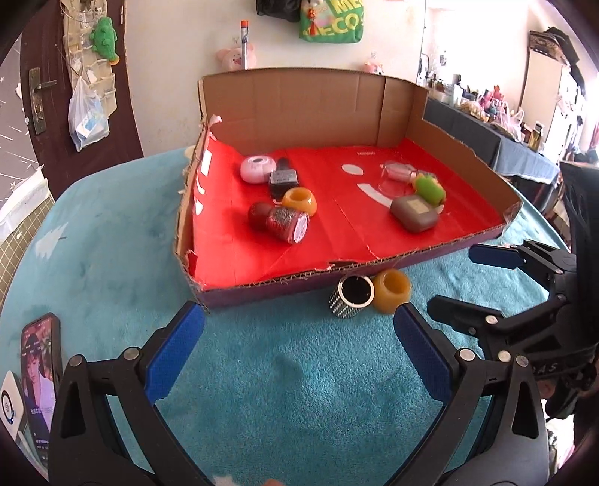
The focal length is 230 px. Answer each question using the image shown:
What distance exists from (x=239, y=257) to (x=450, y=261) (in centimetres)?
21.0

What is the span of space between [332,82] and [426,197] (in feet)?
0.71

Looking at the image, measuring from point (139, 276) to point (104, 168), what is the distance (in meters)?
1.03

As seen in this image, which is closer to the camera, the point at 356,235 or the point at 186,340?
the point at 186,340

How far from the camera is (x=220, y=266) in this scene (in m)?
0.17

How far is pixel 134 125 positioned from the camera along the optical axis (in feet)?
3.33

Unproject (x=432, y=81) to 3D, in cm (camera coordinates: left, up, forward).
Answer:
(-90.0, 104.9, 106.9)

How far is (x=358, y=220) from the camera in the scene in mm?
235

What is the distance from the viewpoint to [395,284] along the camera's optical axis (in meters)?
0.17

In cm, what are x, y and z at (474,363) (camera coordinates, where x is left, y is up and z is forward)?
(-6.2, -4.4, 5.4)

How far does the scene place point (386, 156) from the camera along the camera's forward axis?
36.5 centimetres

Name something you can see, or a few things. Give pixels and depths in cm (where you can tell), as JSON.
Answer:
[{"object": "glitter bottle", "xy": [286, 224], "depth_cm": 19.5}, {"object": "phone", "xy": [37, 369]}, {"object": "studded black-and-silver ring cup", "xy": [352, 297]}, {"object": "amber jar", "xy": [391, 291], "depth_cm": 17.0}, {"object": "red-lined cardboard tray", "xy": [261, 283], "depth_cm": 13.8}]

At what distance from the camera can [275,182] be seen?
9.75 inches

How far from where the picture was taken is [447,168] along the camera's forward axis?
302mm

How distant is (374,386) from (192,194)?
0.631 feet

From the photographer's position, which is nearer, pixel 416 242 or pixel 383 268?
pixel 383 268

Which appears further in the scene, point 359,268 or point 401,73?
point 401,73

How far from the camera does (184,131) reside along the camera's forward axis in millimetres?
1156
